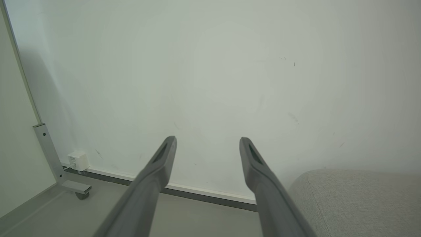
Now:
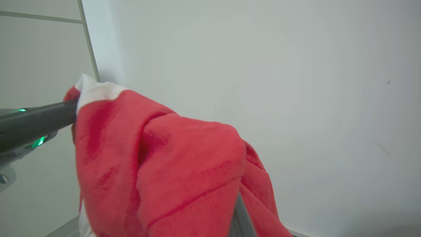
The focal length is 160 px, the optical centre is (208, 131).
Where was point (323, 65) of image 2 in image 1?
[235, 54]
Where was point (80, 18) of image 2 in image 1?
out of view
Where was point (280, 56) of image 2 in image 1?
[203, 43]
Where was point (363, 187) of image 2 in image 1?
[267, 152]
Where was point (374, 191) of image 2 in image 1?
[274, 154]
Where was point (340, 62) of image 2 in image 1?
[247, 52]
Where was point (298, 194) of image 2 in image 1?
[222, 165]
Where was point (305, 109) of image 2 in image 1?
[224, 90]
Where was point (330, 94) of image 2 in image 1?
[241, 78]
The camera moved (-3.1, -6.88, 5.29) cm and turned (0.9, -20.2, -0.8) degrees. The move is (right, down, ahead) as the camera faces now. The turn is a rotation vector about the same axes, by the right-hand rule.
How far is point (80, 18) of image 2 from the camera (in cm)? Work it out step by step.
In image 1: out of view, so can't triangulate
Estimated depth ~ 53.0 cm
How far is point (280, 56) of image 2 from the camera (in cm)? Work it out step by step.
In image 1: (203, 43)
Lens distortion: small
With the camera's turn undone = (203, 43) rotated by (-0.9, 20.2, 0.8) degrees = (262, 42)
Shift in x = 262 - 280 = -18 px
Pixels from centre = 262 - 208 = 54 px
Depth = (focal length * move right - pixels from centre * move ahead) / shift = (160 * (-3.1) - 54 * 5.29) / (-18) = (-496 - 285.66) / (-18) = -781.66 / (-18) = 43.4 cm
